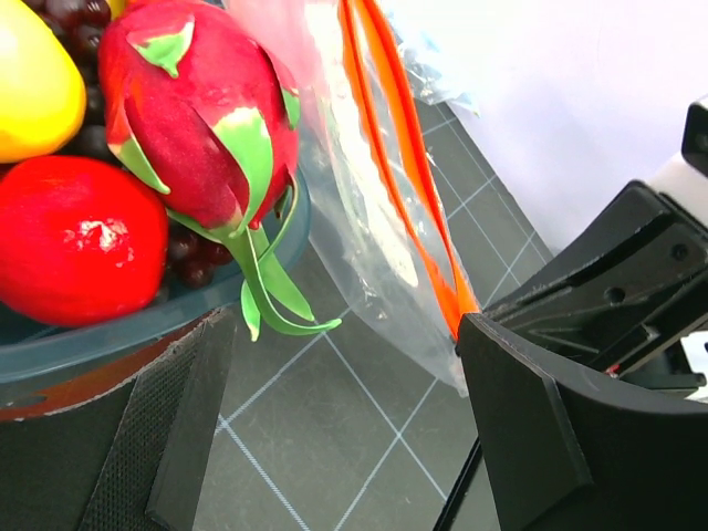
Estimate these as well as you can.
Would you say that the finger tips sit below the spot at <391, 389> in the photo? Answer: no
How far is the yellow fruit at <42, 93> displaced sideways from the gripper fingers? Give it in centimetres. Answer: left by 12.1 cm
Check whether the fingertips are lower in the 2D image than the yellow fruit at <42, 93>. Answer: yes
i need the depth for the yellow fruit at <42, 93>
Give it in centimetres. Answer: ~17.1 cm
